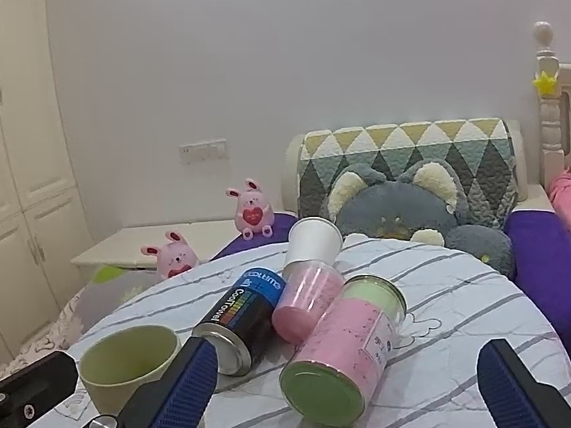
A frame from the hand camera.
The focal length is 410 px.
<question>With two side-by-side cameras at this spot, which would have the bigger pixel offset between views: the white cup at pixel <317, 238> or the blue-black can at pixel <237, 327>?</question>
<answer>the blue-black can</answer>
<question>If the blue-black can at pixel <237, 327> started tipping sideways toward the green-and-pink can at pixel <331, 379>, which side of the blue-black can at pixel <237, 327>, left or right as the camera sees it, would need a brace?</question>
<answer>right</answer>
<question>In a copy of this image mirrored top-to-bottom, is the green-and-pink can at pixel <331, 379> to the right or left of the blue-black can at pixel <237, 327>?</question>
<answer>right</answer>
